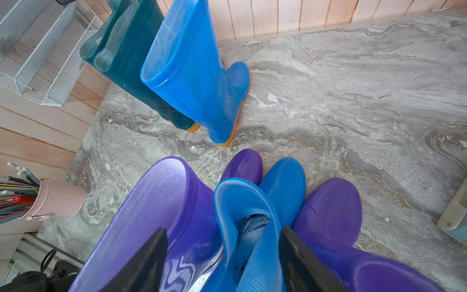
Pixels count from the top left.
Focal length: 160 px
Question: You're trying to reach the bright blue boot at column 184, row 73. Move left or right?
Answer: left

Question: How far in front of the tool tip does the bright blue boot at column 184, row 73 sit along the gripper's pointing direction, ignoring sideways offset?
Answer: 169 millimeters

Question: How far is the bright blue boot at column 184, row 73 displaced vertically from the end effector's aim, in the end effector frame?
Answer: up by 69 millimeters

